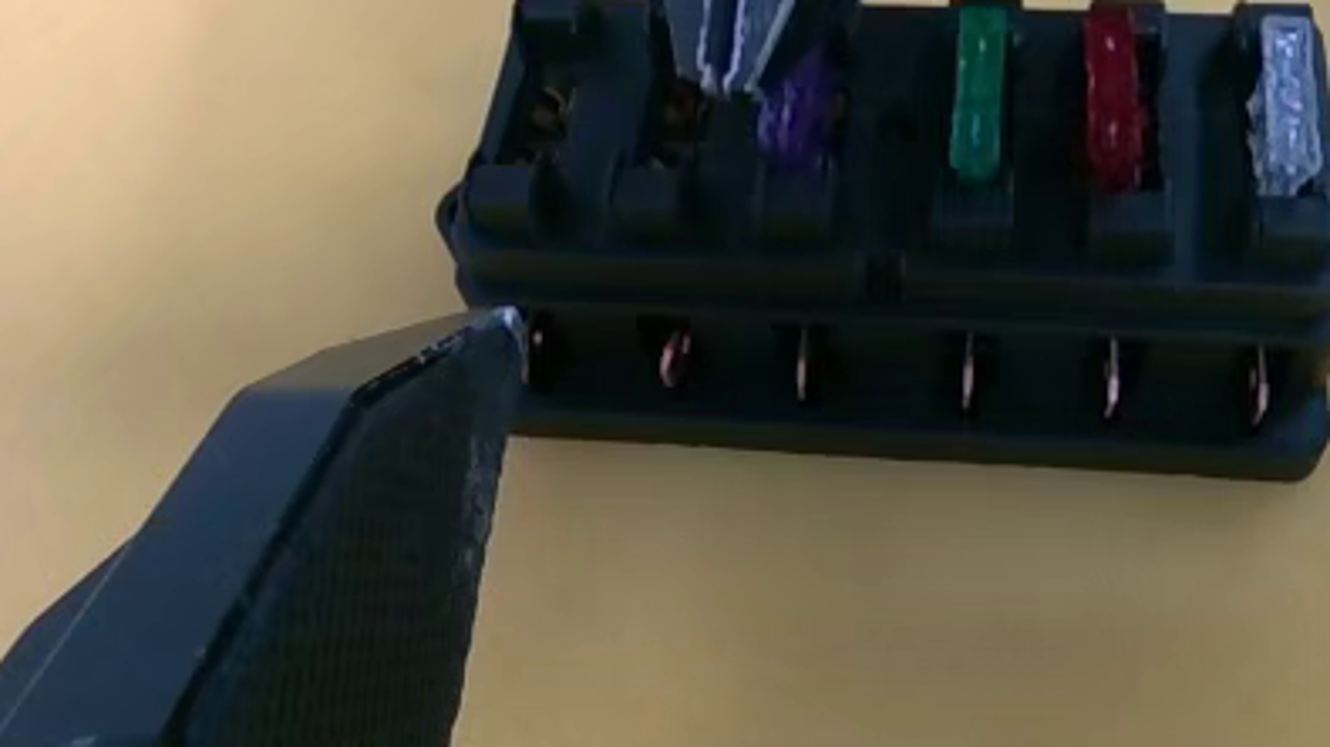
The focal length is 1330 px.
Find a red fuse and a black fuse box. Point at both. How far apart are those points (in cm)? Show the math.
Red fuse: pixel (1109, 31), depth ≈ 13.0 cm
Black fuse box: pixel (863, 301), depth ≈ 13.0 cm
Difference in the image plane ≈ 3.6 cm
Depth difference = 13.0 - 13.0 = 0.0 cm
Straight-line distance = √(difference in the image plane² + depth difference²) = √(3.6² + 0.0²) = 3.6 cm
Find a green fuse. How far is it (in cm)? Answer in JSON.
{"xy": [981, 28], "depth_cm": 13.0}
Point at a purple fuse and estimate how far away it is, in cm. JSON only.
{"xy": [796, 122], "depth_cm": 12.8}
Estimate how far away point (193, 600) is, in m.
0.062
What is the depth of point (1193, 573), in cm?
13.5
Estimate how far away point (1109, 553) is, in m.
0.137
